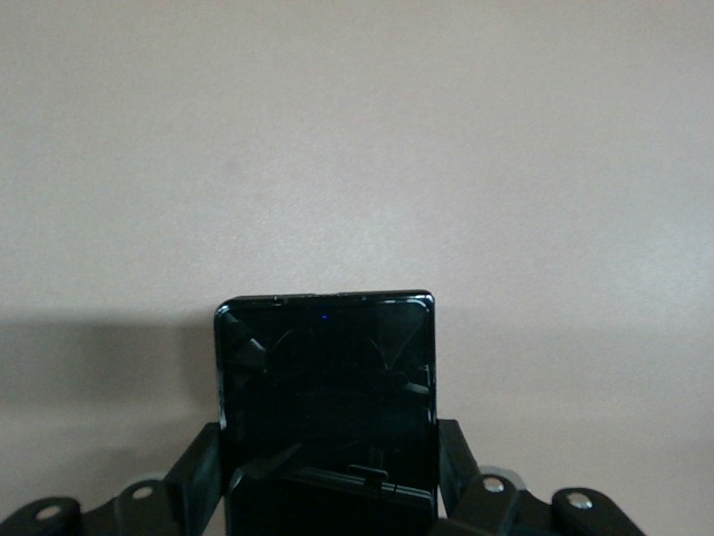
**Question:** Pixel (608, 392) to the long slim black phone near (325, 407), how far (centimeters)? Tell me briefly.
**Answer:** Just about 16 cm.

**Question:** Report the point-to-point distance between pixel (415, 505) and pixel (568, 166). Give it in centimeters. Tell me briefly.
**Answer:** About 18 cm.

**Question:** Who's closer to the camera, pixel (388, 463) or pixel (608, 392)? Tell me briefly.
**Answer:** Pixel (388, 463), it seems.

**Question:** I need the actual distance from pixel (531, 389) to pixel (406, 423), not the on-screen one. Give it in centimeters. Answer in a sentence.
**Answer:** I get 10 cm.

